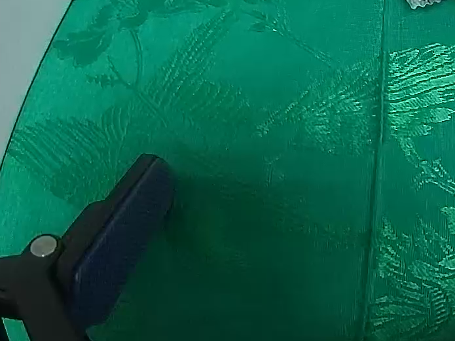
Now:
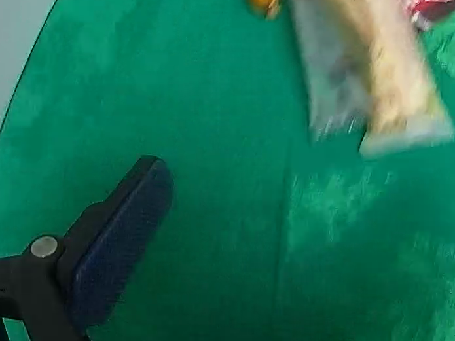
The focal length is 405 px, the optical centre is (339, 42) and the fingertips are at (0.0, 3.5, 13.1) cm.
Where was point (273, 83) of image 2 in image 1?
out of view
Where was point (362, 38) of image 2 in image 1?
out of view
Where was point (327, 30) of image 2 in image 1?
out of view
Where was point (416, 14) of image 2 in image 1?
out of view
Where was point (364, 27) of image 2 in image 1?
out of view
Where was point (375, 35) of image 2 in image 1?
out of view
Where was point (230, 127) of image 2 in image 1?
[315, 7]
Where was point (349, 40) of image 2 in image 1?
out of view
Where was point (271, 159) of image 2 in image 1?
[364, 35]
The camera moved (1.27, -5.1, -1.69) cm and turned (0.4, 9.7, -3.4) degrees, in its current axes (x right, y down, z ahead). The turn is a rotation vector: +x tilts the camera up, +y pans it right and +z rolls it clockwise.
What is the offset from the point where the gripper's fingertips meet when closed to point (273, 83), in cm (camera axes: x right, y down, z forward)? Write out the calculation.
Match in image 1: out of view, so can't triangulate
Depth by eye ~ 18.7 cm
Right of the camera = (x - centre x) * depth / focal length = (273 - 339) * 18.7 / 405 = -3.0 cm
Down from the camera = (y - centre y) * depth / focal length = (83 - 42) * 18.7 / 405 = 1.9 cm
Offset = (right, down, depth) - fingertips = (-3.0, 1.9, 18.7) - (0.0, 3.5, 13.1) = (-3.0, -1.6, 5.6) cm
Between the fingers? no
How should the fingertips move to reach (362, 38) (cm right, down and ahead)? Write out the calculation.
Match in image 1: out of view, so can't triangulate
Depth by eye ~ 17.5 cm
Right of the camera = (x - centre x) * depth / focal length = (362 - 339) * 17.5 / 405 = 1.0 cm
Down from the camera = (y - centre y) * depth / focal length = (38 - 42) * 17.5 / 405 = -0.2 cm
Offset = (right, down, depth) - fingertips = (1.0, -0.2, 17.5) - (0.0, 3.5, 13.1) = (1.0, -3.7, 4.4) cm
Between the fingers? no
